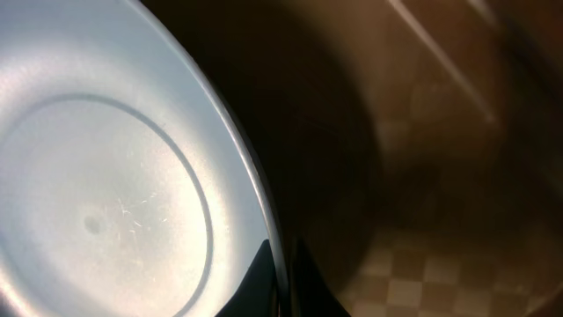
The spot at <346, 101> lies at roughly 10.3 cm from the camera.
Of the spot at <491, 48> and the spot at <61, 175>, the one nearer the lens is the spot at <491, 48>.
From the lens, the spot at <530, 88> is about 9.2 cm away.
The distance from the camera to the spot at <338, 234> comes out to 11.3 cm.
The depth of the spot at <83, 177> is 13.0 cm.
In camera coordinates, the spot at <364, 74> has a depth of 10.0 cm.
